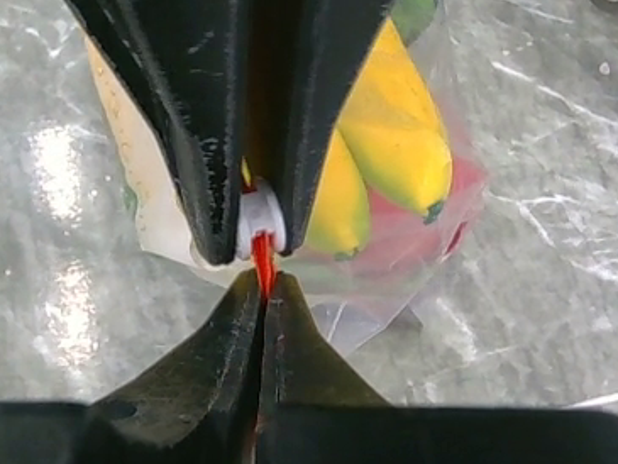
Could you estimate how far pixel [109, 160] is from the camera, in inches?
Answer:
I'd say 14.1 in.
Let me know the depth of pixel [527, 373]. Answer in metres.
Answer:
I'd say 0.350 m.
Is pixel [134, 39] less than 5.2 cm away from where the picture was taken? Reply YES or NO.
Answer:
NO
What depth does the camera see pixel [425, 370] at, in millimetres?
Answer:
It's about 346 mm away.
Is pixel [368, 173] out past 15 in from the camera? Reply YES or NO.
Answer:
NO
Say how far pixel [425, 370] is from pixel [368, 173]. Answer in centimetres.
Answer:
17.8 cm or so.
